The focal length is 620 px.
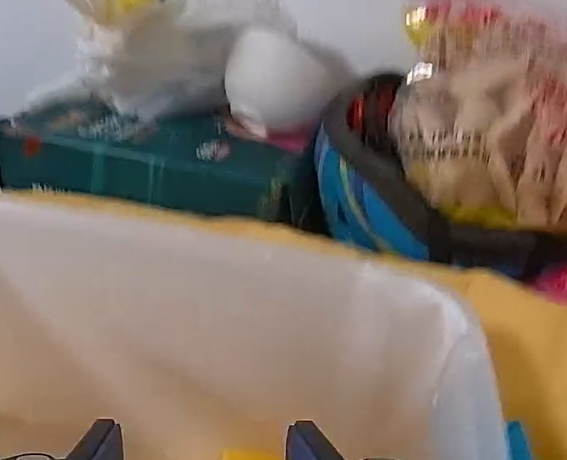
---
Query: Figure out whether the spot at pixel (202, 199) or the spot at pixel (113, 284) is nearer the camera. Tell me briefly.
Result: Going with the spot at pixel (113, 284).
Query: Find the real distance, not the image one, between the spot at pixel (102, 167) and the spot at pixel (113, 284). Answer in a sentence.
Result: I'd say 21.4 centimetres.
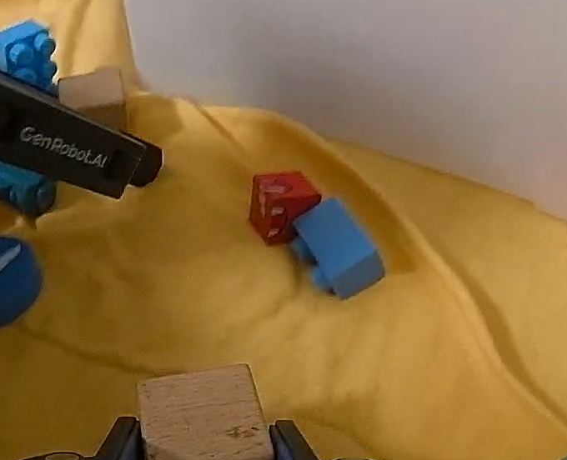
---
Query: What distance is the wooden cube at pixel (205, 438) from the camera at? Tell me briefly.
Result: 12.4 centimetres or so.
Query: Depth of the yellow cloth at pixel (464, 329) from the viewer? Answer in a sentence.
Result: The depth is 19.9 centimetres.
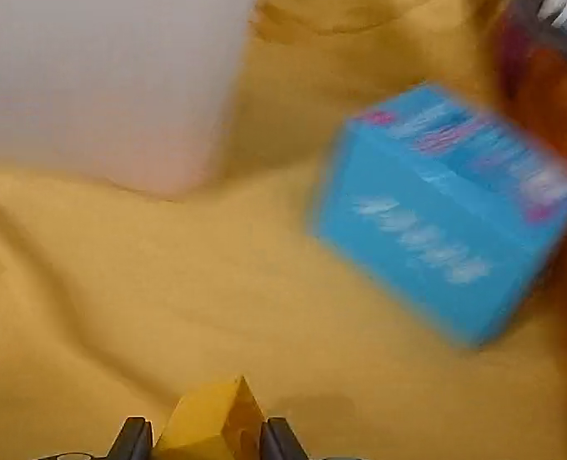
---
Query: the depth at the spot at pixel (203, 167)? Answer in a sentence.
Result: It's about 27.3 centimetres away.
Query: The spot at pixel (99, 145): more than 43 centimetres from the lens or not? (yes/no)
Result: No
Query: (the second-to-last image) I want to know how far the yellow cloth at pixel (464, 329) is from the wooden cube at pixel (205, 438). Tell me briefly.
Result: About 10.7 centimetres.
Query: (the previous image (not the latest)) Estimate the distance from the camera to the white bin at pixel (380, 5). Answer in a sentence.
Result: I'd estimate 21.7 centimetres.
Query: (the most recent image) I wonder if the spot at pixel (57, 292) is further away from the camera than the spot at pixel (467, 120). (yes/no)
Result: No
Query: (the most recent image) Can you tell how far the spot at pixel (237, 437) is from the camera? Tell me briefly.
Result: About 12.3 centimetres.
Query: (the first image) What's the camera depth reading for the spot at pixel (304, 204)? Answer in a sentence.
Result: The depth is 47.5 centimetres.
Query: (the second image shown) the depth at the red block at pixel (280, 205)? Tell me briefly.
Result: 21.7 centimetres or so.
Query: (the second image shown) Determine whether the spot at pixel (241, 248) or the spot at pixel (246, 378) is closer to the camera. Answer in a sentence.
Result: The spot at pixel (246, 378) is in front.
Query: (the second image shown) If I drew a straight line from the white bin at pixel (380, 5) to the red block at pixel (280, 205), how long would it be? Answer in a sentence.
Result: It's about 8.3 centimetres.
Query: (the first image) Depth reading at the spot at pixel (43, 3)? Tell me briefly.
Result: 62.8 centimetres, roughly.
